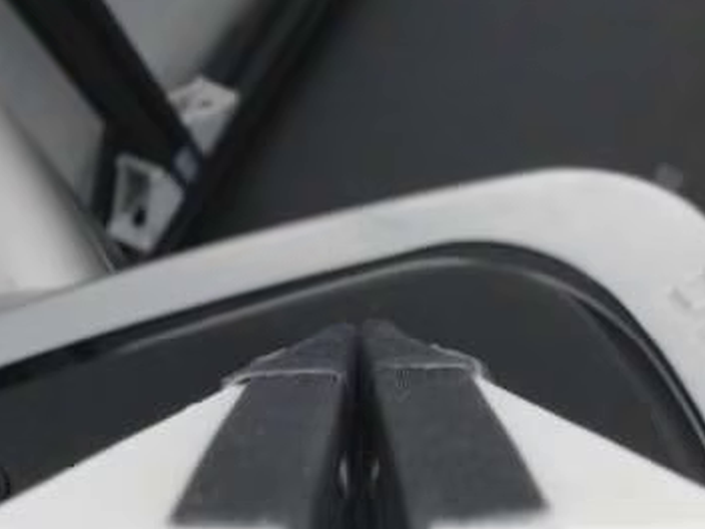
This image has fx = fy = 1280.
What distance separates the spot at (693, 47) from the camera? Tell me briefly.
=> The camera is 52.4 centimeters from the spot at (693, 47).
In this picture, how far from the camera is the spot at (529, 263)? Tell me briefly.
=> The spot at (529, 263) sits about 18.2 centimeters away.
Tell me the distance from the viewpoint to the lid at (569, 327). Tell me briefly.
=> About 17.7 centimeters.
